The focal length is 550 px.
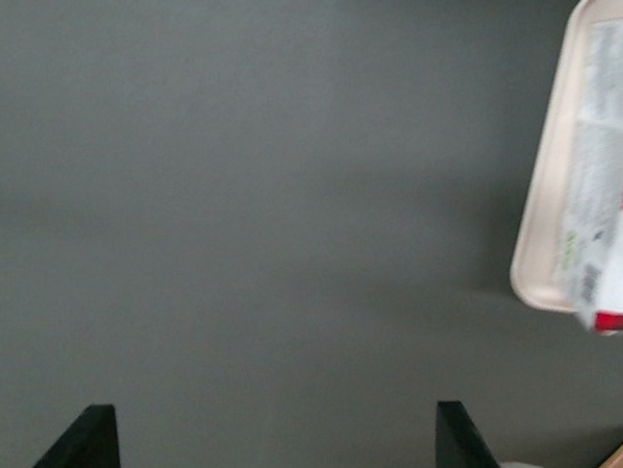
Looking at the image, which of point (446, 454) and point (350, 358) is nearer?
point (446, 454)

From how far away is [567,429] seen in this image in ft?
1.708

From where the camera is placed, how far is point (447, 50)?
43.0cm

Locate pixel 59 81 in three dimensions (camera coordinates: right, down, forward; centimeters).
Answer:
(-21.4, -13.0, 46.4)

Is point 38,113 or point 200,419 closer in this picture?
point 38,113

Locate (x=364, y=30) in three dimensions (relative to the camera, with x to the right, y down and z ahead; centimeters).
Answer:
(4.2, -16.1, 43.1)

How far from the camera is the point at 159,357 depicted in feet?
1.760

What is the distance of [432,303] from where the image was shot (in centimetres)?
49.4

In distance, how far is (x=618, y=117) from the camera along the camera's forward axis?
0.370 meters

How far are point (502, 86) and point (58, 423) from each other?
1.778 feet

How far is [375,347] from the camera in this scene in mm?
512

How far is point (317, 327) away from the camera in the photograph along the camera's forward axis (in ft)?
1.679

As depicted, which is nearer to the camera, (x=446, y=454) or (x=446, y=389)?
(x=446, y=454)

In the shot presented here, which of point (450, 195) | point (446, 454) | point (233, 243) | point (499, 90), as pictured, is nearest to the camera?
point (446, 454)

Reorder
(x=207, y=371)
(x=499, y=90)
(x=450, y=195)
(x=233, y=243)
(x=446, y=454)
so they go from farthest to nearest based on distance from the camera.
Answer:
(x=207, y=371) > (x=233, y=243) > (x=450, y=195) > (x=499, y=90) > (x=446, y=454)

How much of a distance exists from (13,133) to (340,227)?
0.301 meters

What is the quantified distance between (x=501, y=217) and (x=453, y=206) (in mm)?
42

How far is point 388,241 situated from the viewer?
1.577 feet

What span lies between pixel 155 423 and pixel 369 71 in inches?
15.93

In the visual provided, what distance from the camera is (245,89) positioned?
1.484ft

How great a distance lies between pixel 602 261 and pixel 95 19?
0.435 m

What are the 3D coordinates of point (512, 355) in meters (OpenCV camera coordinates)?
(0.185, 0.112, 0.503)

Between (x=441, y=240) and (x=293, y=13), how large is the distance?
0.225 m
